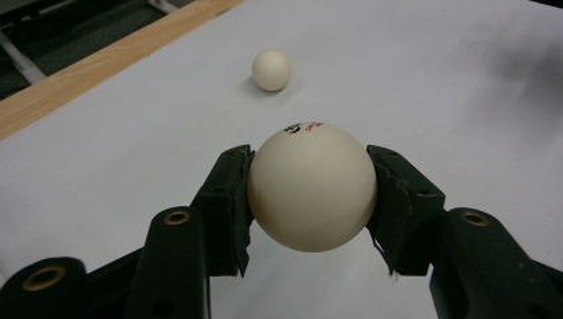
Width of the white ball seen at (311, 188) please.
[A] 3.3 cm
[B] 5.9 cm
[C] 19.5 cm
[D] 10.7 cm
[A] 3.3 cm
